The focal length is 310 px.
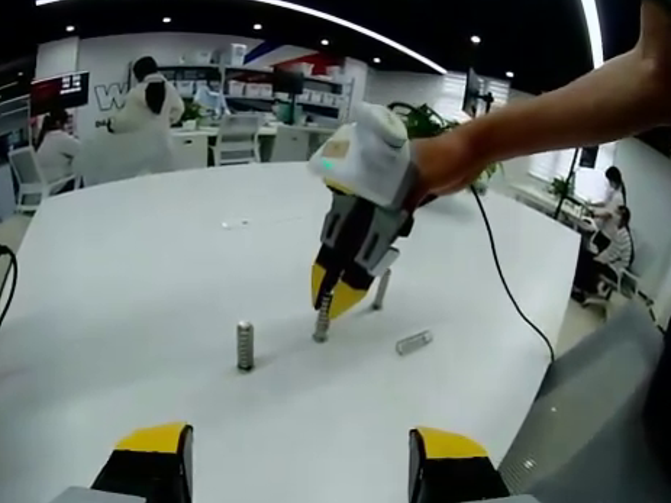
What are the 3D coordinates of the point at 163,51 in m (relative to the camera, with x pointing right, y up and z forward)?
(-2.982, 3.830, 4.095)

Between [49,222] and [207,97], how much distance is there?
4.160 meters

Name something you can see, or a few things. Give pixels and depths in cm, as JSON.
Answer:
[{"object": "loose spring", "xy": [415, 344], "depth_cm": 34.7}]

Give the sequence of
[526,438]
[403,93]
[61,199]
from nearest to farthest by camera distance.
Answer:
[526,438]
[61,199]
[403,93]

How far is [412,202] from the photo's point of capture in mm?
267

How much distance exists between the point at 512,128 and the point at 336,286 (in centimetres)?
24.1

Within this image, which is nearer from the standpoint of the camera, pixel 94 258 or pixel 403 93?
pixel 94 258

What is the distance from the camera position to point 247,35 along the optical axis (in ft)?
15.957

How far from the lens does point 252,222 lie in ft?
2.038

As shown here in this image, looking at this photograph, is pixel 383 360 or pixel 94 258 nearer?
pixel 383 360

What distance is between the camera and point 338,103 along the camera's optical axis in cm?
653.0

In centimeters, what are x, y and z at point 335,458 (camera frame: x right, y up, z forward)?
(0.3, -16.4, 20.5)

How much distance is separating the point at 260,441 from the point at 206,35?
21.297 feet

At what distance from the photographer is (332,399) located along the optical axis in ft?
0.857

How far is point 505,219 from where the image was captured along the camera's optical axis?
1.135 m

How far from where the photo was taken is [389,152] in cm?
21.3

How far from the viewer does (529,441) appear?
0.239 meters

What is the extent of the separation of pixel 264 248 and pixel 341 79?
7.175m
